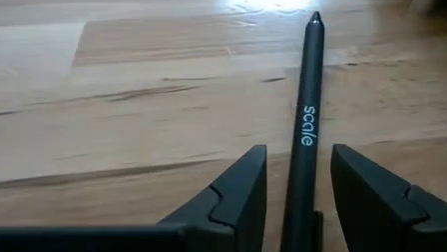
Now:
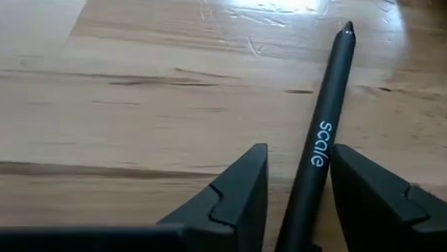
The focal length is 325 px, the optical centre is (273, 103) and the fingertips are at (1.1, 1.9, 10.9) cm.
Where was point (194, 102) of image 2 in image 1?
[183, 104]
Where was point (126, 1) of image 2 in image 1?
[115, 29]
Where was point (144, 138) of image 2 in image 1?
[144, 141]
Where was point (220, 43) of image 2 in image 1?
[199, 50]
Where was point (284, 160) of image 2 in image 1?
[274, 139]
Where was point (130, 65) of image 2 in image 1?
[123, 83]
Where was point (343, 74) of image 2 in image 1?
[318, 60]
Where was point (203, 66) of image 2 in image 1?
[186, 72]
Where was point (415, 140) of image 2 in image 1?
[382, 104]
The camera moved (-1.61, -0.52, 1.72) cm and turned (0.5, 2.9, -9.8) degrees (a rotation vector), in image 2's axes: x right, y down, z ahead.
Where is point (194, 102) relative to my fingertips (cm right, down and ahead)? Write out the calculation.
Match in image 1: (183, 104)
Lens distortion: small
With the camera's turn undone = (183, 104) rotated by (-0.5, -2.9, 9.8) degrees = (166, 90)
Shift in x = 166 - 194 = -28 px
Pixels from centre = 166 - 273 = -107 px
Depth = (focal length * move right - pixels from centre * move ahead) / shift = (325 * (-1.61) - (-107) * 1.72) / (-28) = (-523.25 - (-184.04)) / (-28) = -339.21 / (-28) = 12.1 cm
Right of the camera = (x - centre x) * depth / focal length = (194 - 273) * 12.1 / 325 = -2.9 cm
Down from the camera = (y - centre y) * depth / focal length = (102 - 103) * 12.1 / 325 = 0.0 cm
Offset = (right, down, depth) - fingertips = (-2.9, 0.0, 12.1) - (1.1, 1.9, 10.9) = (-4.0, -1.9, 1.2) cm
Would the fingertips close on that exact spot? no
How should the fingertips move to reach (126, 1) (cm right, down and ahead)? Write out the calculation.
Match in image 1: (115, 29)
Lens distortion: small
With the camera's turn undone = (115, 29) rotated by (-0.5, -2.9, 9.8) degrees = (110, 2)
Shift in x = 110 - 126 = -16 px
Pixels from centre = 110 - 273 = -163 px
Depth = (focal length * move right - pixels from centre * move ahead) / shift = (325 * (-1.61) - (-163) * 1.72) / (-16) = (-523.25 - (-280.36)) / (-16) = -242.89 / (-16) = 15.2 cm
Right of the camera = (x - centre x) * depth / focal length = (126 - 273) * 15.2 / 325 = -6.9 cm
Down from the camera = (y - centre y) * depth / focal length = (1 - 103) * 15.2 / 325 = -4.8 cm
Offset = (right, down, depth) - fingertips = (-6.9, -4.8, 15.2) - (1.1, 1.9, 10.9) = (-8.0, -6.7, 4.3) cm
Would the fingertips close on that exact spot? no
